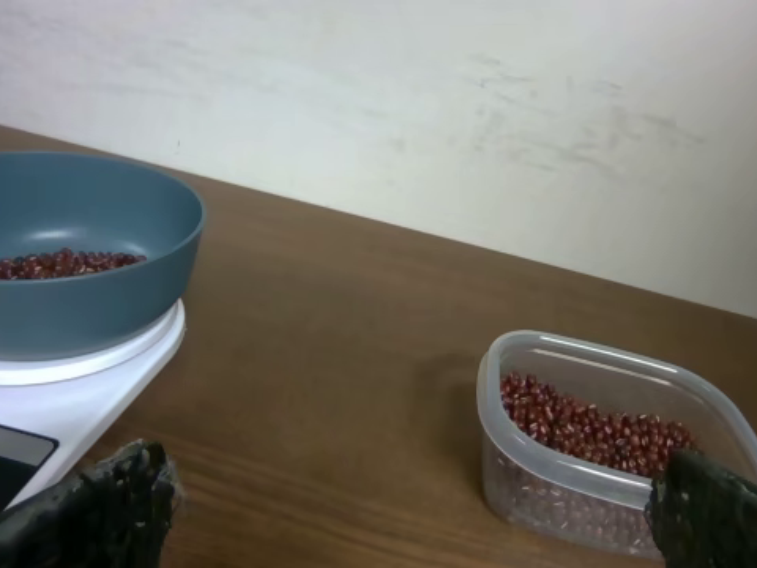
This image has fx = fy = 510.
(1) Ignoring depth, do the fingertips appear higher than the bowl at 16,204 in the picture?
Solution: No
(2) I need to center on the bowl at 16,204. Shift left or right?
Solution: Left
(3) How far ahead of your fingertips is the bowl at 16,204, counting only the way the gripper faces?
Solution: Around 10.1 inches
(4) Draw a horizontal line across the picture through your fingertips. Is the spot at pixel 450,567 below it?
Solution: Yes
